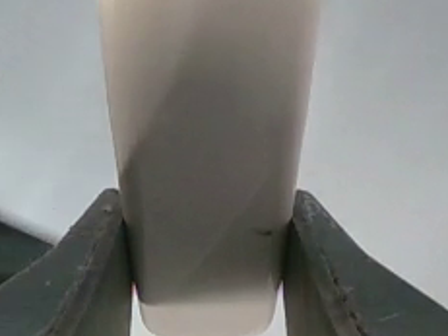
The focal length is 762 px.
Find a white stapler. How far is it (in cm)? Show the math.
Pixel: (208, 22)
Endpoints: (101, 41), (315, 41)
Apparent size = 315 - 101 = 214 px
Actual size ≈ 2.8 cm
Depth = focal length · actual size / apparent size = 762 · 2.8 / 214 = 10.0 cm
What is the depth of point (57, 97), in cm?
38.4
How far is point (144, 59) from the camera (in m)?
0.099
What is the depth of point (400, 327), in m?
0.082
